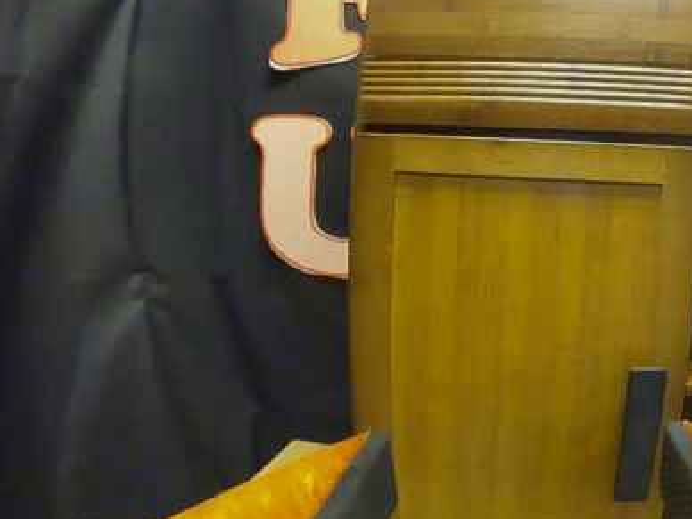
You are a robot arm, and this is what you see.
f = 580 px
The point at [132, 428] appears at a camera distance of one hundred seven centimetres.
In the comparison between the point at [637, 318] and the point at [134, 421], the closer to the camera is the point at [637, 318].
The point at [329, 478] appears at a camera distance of fourteen centimetres.
